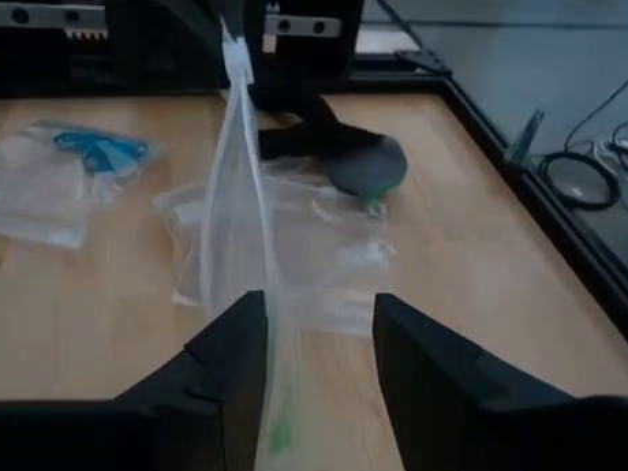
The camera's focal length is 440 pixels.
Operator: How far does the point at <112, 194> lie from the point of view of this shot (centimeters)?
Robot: 38.6 centimeters
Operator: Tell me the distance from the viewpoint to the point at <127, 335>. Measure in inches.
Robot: 11.8 inches
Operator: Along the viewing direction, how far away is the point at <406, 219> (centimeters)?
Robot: 42.4 centimeters
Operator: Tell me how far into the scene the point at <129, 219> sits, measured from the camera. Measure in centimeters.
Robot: 37.0 centimeters
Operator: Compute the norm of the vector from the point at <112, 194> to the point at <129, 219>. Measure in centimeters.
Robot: 3.5 centimeters
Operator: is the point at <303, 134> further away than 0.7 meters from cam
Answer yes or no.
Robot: no
